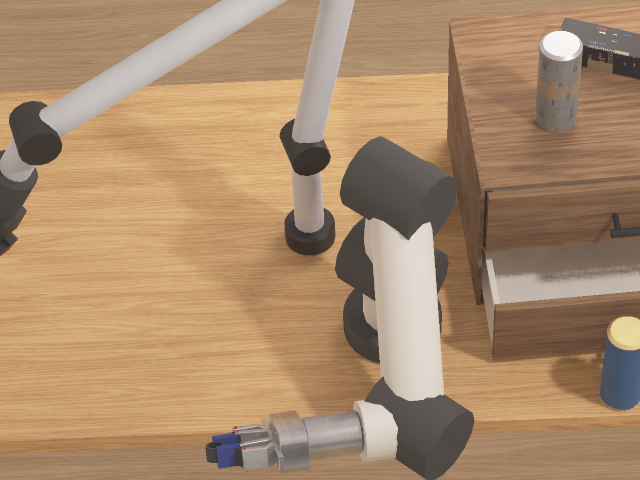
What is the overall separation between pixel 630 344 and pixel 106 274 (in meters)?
0.730

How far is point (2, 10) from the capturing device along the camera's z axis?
449.0 cm

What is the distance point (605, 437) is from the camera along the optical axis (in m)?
3.691

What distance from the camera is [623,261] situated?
8.955 feet

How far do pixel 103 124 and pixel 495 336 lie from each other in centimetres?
70.6

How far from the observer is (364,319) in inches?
104.19

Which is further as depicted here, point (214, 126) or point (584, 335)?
point (214, 126)

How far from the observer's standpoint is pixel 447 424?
242.9 cm

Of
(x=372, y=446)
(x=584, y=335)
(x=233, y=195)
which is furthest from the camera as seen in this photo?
(x=233, y=195)

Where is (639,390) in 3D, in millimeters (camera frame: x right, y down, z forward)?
(404, 190, 2558)

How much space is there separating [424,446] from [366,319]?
10.38 inches

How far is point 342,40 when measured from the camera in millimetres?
2499

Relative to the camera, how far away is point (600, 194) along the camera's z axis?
2.534 metres

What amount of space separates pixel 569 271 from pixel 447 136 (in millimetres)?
296

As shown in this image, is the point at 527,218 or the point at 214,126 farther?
the point at 214,126

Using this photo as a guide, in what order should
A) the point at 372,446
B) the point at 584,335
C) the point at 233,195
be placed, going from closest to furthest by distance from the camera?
the point at 372,446
the point at 584,335
the point at 233,195

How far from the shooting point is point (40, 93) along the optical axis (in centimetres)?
298.8

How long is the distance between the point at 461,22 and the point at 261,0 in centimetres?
41.7

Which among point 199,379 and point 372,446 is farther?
point 199,379

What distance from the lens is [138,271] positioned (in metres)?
2.759

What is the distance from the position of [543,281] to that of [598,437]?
104.7cm

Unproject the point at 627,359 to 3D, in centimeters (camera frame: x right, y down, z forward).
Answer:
(37.9, 14.7, 249.5)

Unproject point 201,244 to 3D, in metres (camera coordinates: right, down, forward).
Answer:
(-0.163, 0.006, 2.786)
